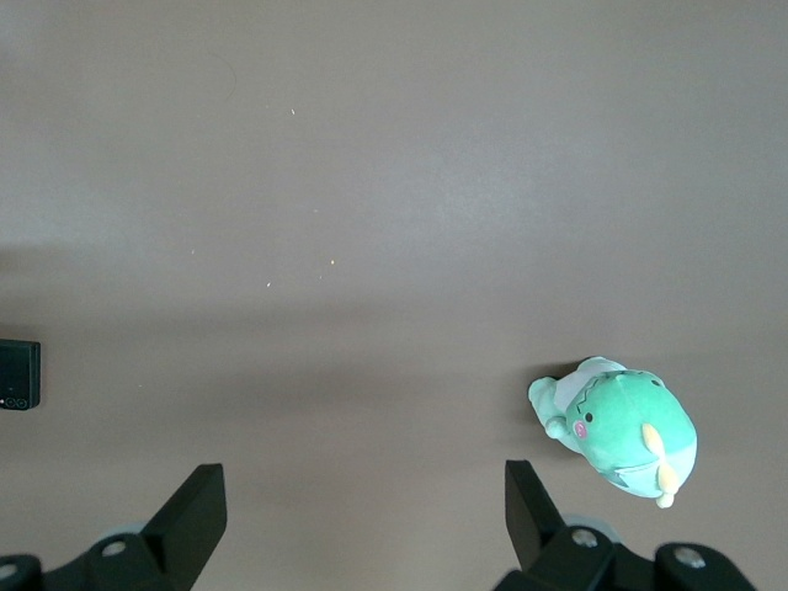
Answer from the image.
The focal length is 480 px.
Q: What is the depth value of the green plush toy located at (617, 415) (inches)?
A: It's roughly 16.2 in from the lens.
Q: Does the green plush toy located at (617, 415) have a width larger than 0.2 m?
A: No.
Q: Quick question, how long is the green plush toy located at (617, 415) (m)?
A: 0.146 m.
